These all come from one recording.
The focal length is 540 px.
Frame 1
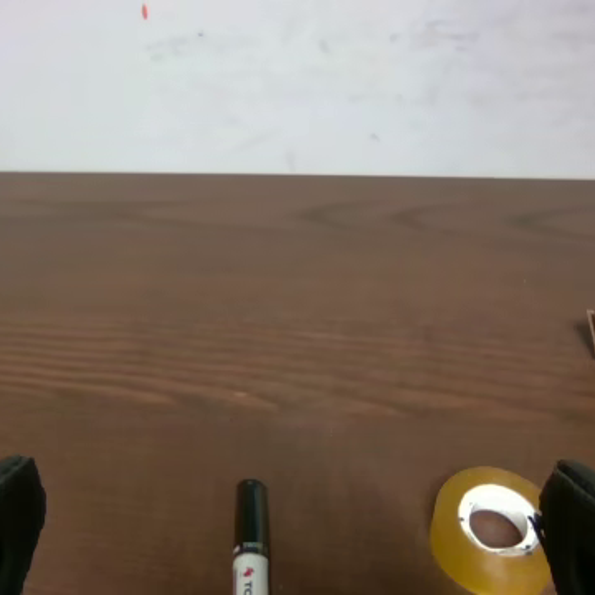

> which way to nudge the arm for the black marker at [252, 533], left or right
Left.
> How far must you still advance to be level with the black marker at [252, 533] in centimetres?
9.7 centimeters.
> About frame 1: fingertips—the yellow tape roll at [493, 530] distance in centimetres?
19.9 centimeters.
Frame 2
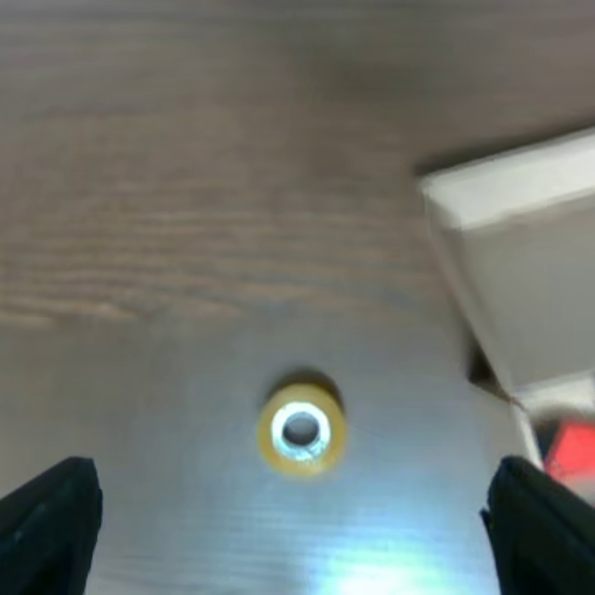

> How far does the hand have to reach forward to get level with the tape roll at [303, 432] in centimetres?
19.8 centimeters.
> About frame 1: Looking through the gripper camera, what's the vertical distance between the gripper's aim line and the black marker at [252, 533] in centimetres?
12.6 centimeters down.
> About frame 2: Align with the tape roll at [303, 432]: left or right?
Right.
